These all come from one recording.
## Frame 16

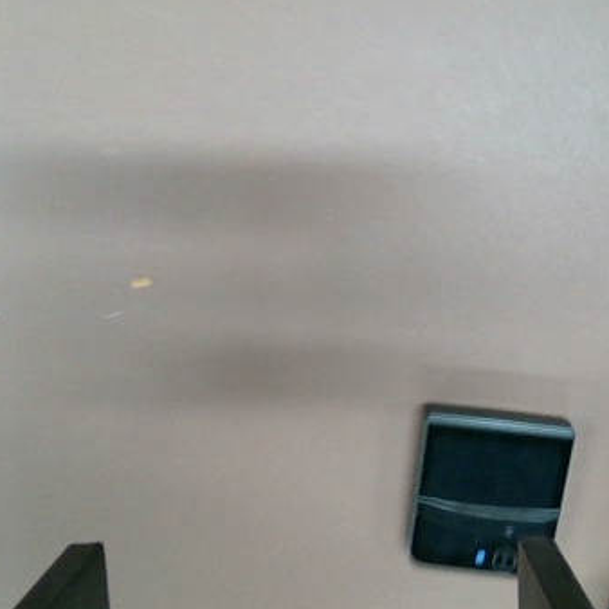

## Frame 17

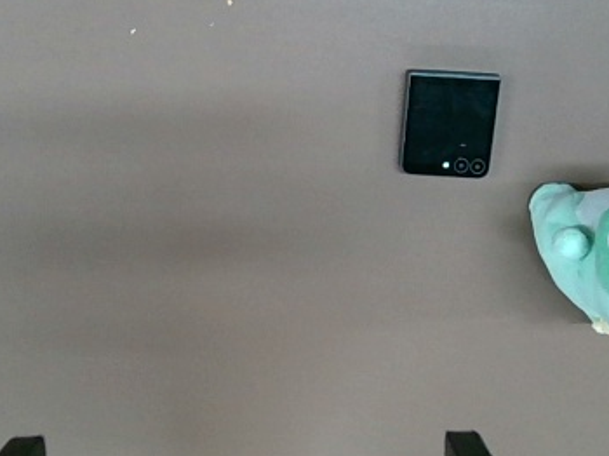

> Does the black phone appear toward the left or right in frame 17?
right
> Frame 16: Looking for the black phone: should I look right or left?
right
